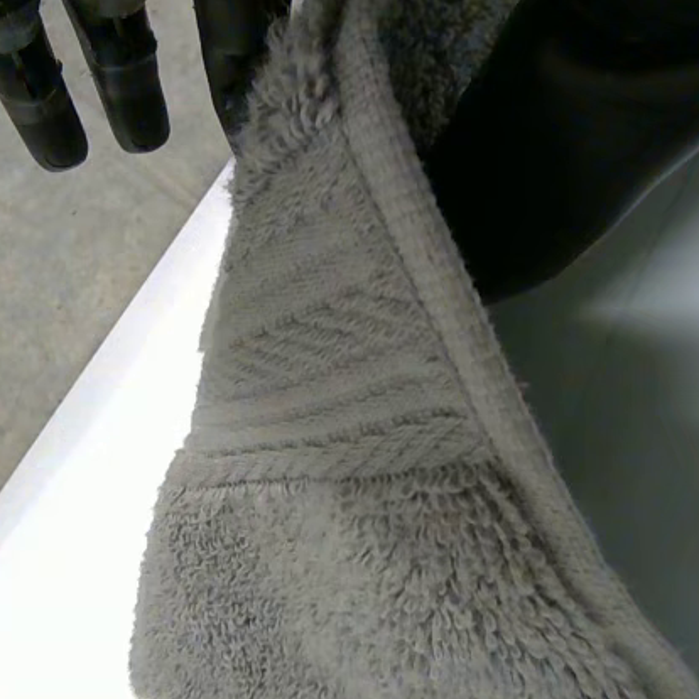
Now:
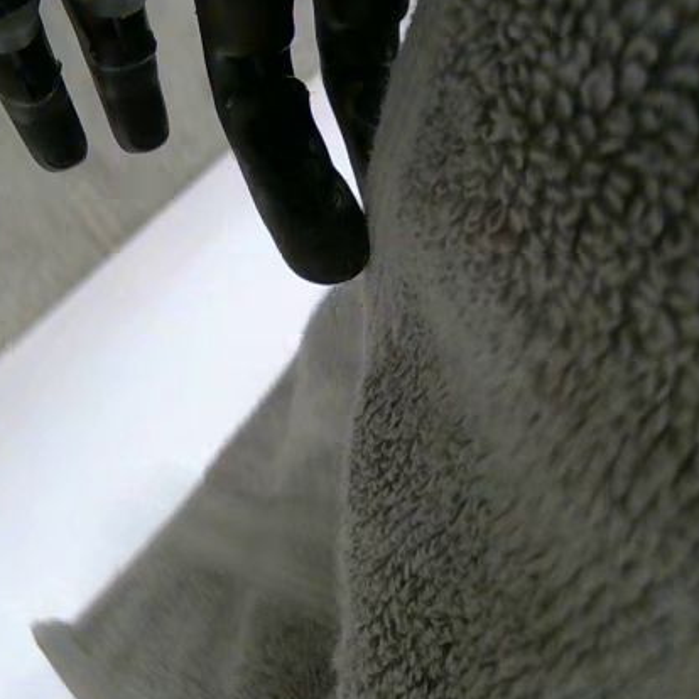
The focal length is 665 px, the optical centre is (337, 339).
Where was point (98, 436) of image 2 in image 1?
[170, 400]
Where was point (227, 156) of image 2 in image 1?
hidden
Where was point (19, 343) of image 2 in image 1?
[121, 320]
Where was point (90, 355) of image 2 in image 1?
[172, 317]
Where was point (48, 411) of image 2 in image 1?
[136, 382]
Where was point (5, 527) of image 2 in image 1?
[95, 510]
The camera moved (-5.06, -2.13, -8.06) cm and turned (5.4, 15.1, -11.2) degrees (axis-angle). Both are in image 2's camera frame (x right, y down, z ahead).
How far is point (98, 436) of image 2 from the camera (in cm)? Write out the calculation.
Same point in image 1: (170, 400)
Lens distortion: small
With the camera's turn undone = (170, 400) rotated by (-5.4, -15.1, 11.2) degrees = (-54, 418)
Disparity in x = -54 - 98 = -152 px
Pixels from centre = -54 - 337 = -391 px
Depth = (focal length * move right - pixels from centre * move ahead) / disparity = (665 * (-5.06) - (-391) * (-8.06)) / (-152) = (-3364.9 - 3151.46) / (-152) = -6516.36 / (-152) = 42.9 cm
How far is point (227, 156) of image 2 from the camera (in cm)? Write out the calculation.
Same point in image 1: hidden, so can't triangulate
Depth by eye ≈ 76.4 cm
